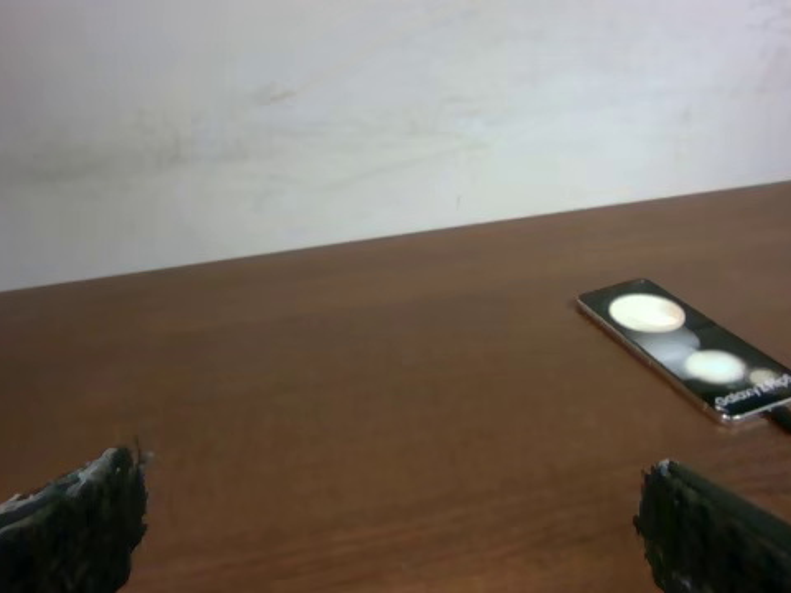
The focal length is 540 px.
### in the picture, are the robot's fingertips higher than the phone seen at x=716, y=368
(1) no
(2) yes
(1)

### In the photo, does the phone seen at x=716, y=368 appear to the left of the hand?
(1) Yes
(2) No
(2)

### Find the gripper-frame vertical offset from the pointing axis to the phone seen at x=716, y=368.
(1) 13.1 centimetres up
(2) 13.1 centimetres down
(2)

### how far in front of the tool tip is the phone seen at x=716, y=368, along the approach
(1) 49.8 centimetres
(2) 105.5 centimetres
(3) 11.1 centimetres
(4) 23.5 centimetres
(4)

